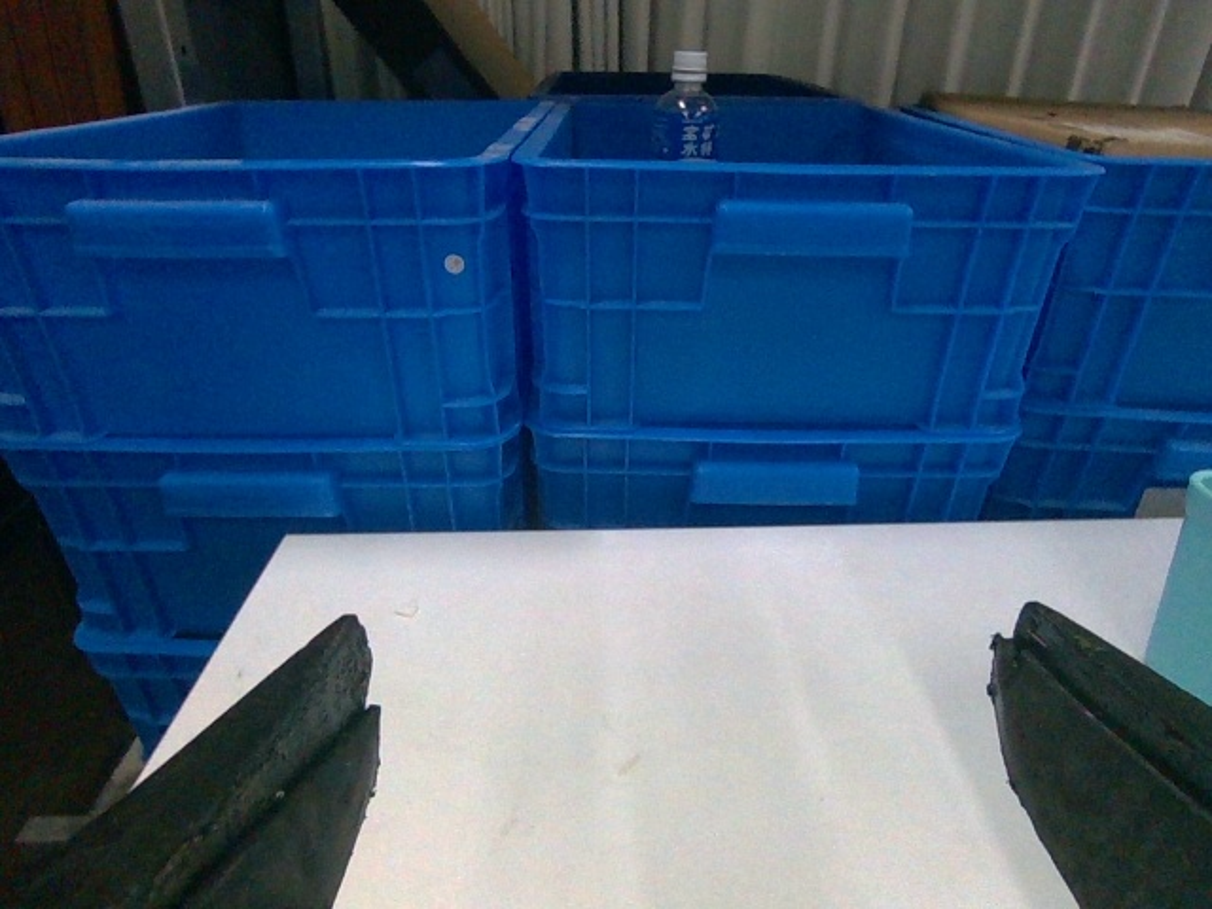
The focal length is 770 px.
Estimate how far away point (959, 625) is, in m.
0.41
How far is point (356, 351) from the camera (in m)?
0.42
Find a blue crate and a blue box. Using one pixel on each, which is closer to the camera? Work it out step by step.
Blue crate: pixel (843, 275), depth: about 42.9 cm
Blue box: pixel (646, 478), depth: about 49.4 cm
Comparison: 42.9 < 49.4
Closer to the camera: blue crate
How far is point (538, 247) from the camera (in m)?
0.42
